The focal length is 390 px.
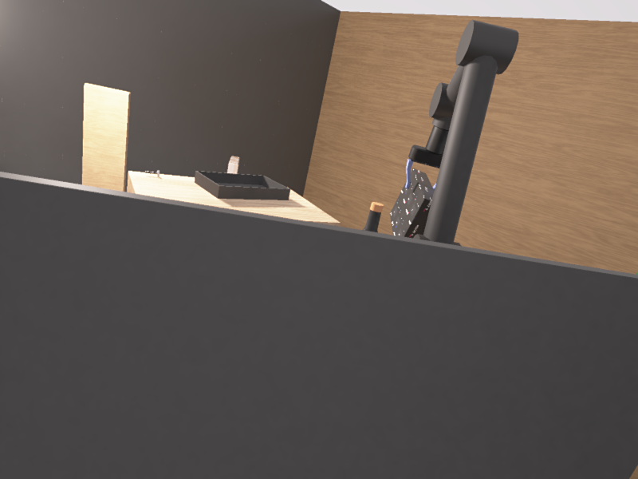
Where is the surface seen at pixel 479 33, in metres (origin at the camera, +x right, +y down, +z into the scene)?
(0.377, -0.482, 0.923)

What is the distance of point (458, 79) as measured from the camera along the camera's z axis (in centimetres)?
105.6

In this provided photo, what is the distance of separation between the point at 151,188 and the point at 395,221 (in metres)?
0.840

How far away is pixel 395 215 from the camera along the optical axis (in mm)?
1431

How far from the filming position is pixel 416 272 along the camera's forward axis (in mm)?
541

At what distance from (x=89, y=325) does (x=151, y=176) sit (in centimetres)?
53.0

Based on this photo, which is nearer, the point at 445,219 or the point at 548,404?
the point at 548,404

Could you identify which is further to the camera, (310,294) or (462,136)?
(462,136)

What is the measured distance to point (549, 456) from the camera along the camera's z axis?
0.718 metres

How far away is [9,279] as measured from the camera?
46.1cm

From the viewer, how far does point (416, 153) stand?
123.4cm

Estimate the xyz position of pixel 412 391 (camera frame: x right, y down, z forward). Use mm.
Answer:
(146, 237, 615)

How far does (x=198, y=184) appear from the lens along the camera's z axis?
0.951 metres

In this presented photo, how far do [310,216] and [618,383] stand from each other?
0.654 meters

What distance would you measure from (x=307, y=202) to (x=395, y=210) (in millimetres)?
522

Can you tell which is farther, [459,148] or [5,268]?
[459,148]

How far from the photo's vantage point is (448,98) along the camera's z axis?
3.695 feet
